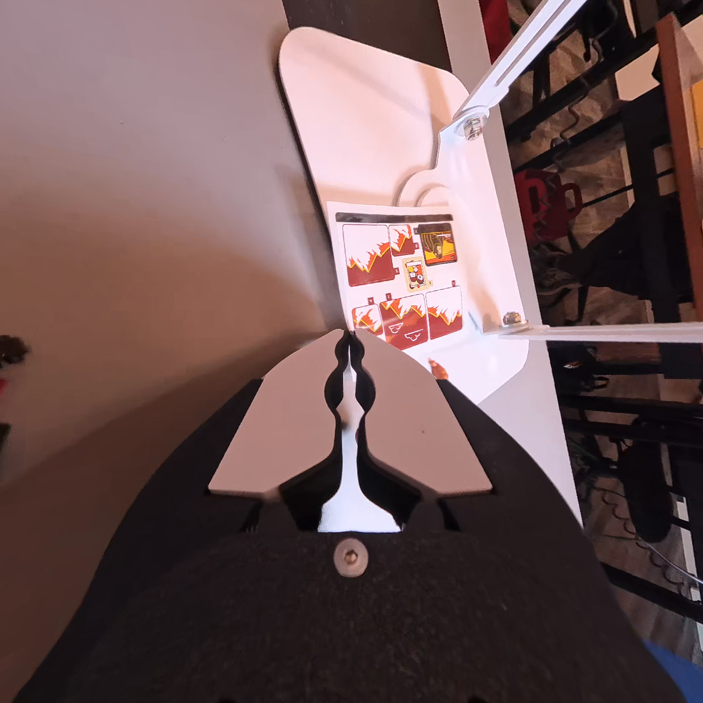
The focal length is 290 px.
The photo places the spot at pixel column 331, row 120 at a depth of 6.0 inches.
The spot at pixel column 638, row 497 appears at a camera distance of 58.6 inches.
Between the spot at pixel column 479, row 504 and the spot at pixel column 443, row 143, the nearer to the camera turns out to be the spot at pixel column 479, row 504.
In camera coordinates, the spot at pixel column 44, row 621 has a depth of 3.4 inches.
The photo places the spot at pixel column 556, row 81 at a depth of 88.6 inches.
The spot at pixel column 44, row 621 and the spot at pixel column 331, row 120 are 8.8 inches apart.
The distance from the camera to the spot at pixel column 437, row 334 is 7.2 inches.
